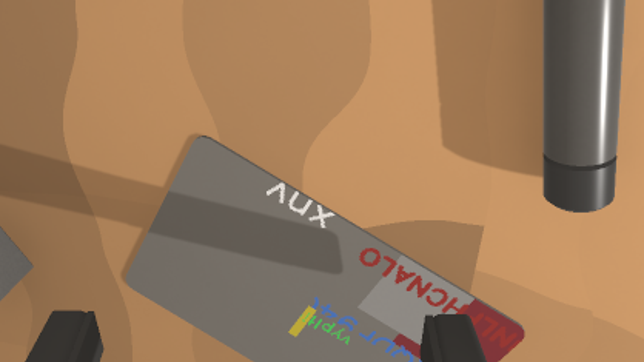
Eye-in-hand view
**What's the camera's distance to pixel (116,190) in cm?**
15.3

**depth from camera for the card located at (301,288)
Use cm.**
15.4

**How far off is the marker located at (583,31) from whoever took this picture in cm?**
10.0

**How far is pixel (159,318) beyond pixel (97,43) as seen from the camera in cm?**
3.8

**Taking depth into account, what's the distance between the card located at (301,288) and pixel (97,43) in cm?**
7.3

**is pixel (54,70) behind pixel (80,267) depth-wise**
No.

